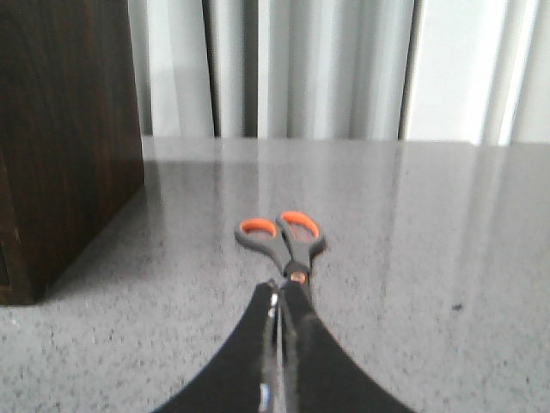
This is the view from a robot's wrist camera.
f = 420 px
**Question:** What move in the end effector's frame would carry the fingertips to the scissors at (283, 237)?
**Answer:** Right 0.7 centimetres, down 9.8 centimetres, forward 24.9 centimetres

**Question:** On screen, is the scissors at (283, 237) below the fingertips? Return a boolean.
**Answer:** False

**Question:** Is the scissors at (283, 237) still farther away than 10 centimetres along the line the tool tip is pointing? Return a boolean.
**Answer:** True

